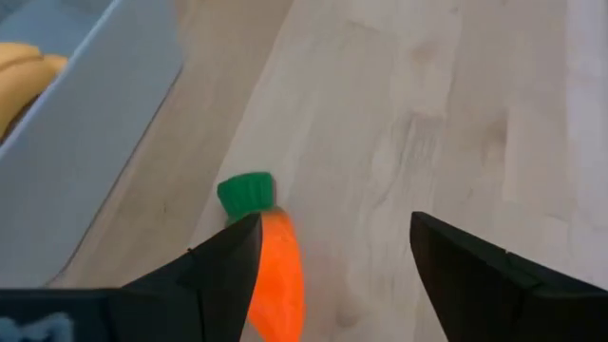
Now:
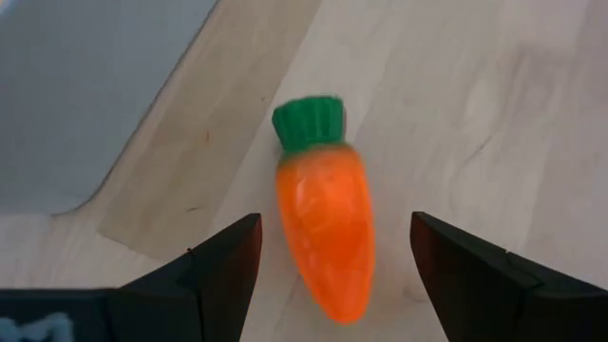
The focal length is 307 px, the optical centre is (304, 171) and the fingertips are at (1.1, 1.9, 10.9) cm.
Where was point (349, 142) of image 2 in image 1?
[280, 205]
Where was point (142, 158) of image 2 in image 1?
[108, 231]
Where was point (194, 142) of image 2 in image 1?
[153, 214]
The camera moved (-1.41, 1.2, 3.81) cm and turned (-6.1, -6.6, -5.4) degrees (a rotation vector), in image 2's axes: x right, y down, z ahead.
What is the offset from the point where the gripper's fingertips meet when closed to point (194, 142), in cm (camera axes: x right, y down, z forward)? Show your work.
Same point in image 1: (153, 214)
Lens distortion: small
Corrected for the turn = (153, 214) rotated by (6.1, 6.6, 5.4) degrees = (194, 168)
Disparity in y = 168 - 142 = 26 px
Pixels from centre = 168 - 171 = -3 px
Depth = (focal length * move down - pixels from centre * move ahead) / disparity = (307 * 1.2 - (-3) * 3.81) / 26 = (368.4 - (-11.43)) / 26 = 379.83 / 26 = 14.6 cm
Right of the camera = (x - centre x) * depth / focal length = (194 - 304) * 14.6 / 307 = -5.2 cm
Down from the camera = (y - centre y) * depth / focal length = (142 - 171) * 14.6 / 307 = -1.4 cm
Offset = (right, down, depth) - fingertips = (-5.2, -1.4, 14.6) - (1.1, 1.9, 10.9) = (-6.3, -3.3, 3.7) cm
Between the fingers? no
